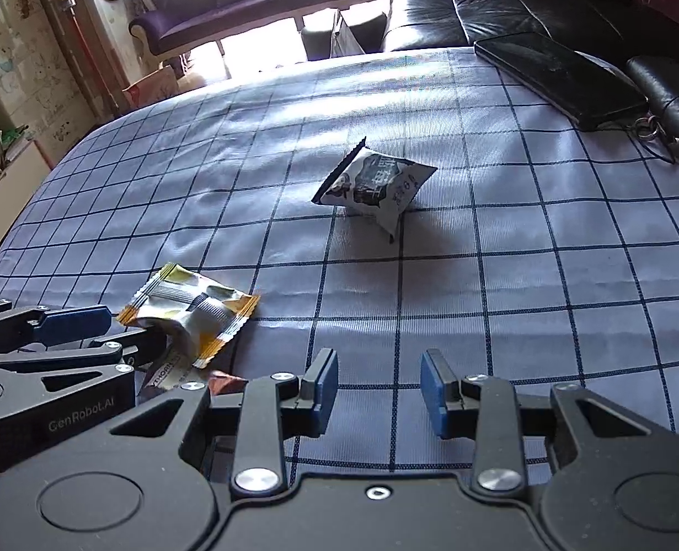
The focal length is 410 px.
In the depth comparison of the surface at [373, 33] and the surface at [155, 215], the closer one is the surface at [155, 215].
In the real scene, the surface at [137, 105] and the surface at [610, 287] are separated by 101 cm, point to point.
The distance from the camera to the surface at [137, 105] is 85 cm.
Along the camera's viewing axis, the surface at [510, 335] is 17 cm out.
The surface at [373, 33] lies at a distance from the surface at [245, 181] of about 155 cm.
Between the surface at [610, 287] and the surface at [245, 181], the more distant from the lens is the surface at [245, 181].
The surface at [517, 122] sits 26 cm from the camera.
